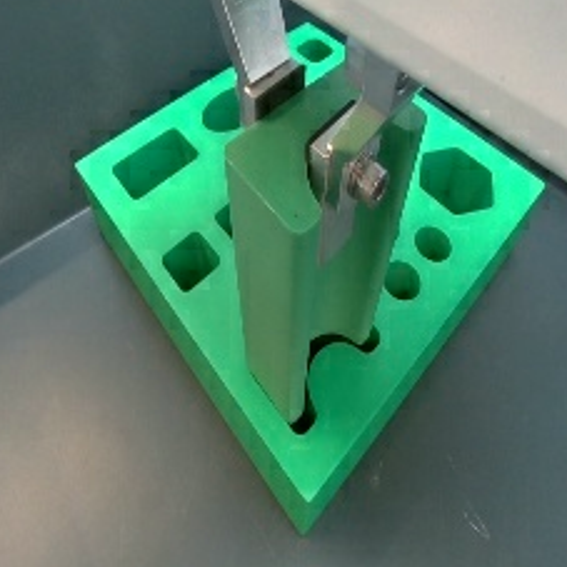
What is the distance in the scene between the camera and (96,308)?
27.1 centimetres

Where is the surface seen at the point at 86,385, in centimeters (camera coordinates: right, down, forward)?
(-12.5, 4.9, 24.4)

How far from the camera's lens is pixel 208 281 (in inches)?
8.70

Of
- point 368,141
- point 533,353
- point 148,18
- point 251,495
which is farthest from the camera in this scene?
point 148,18

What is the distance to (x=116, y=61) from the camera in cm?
29.7

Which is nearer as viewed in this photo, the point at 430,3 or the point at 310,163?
the point at 430,3

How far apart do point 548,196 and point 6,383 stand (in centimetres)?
42.3

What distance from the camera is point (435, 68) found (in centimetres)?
7.0

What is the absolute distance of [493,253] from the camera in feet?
0.765

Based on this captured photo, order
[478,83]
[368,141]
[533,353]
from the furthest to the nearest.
[533,353]
[368,141]
[478,83]

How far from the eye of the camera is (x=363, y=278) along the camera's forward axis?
0.572 ft

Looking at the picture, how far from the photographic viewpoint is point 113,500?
212 millimetres

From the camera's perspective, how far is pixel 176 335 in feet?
0.772

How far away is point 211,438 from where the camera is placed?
23.0cm

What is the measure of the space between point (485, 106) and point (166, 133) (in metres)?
0.258

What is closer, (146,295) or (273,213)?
(273,213)

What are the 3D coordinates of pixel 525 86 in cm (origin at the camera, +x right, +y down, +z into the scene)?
(3.8, -2.3, 6.1)

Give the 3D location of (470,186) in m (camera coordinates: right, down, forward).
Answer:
(0.137, -0.053, 0.285)

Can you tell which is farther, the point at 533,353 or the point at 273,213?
the point at 533,353

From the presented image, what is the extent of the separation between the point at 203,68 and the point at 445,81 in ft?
1.026

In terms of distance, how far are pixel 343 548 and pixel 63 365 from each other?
0.629ft

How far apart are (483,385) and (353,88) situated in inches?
7.30

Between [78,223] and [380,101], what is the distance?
275 mm
